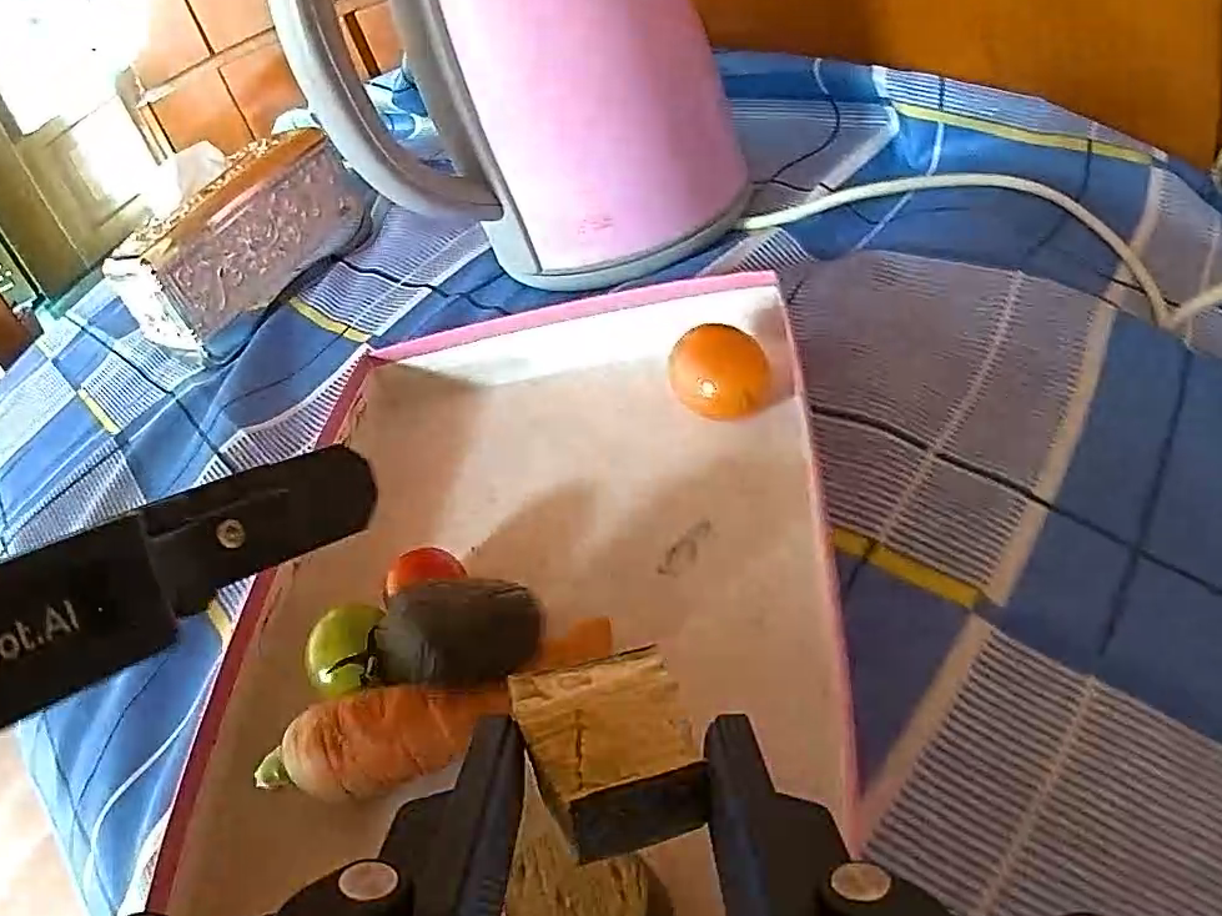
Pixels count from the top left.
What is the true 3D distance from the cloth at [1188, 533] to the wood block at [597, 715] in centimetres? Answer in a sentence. It's about 20.4 centimetres.
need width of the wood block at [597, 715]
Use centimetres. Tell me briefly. Maybe 2.4 centimetres.
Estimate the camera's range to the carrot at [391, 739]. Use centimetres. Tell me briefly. Looks like 19.3 centimetres.
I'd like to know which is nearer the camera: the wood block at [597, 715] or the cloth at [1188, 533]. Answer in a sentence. The wood block is closer to the camera.
